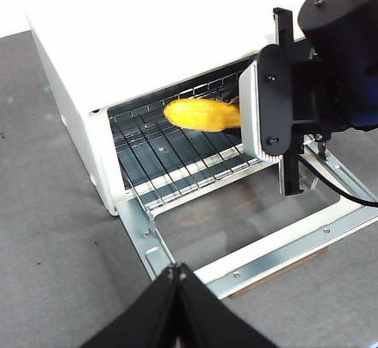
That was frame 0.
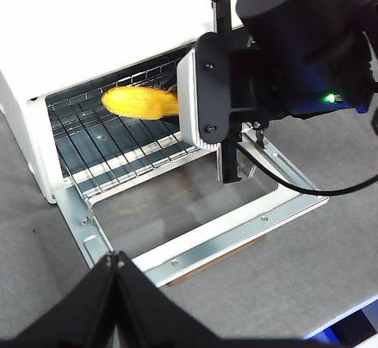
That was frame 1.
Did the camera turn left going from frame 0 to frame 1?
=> no
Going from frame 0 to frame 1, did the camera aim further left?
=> no
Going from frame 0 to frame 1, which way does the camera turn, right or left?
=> right
